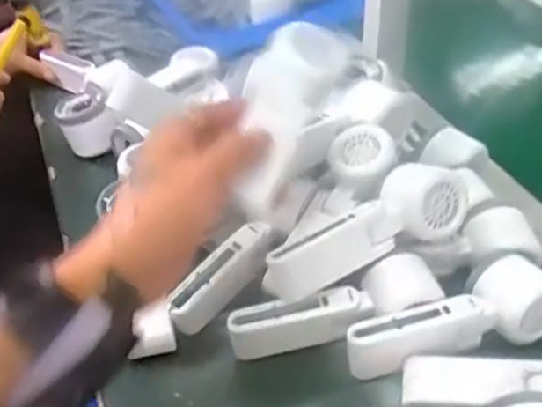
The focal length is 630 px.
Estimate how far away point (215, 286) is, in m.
0.516
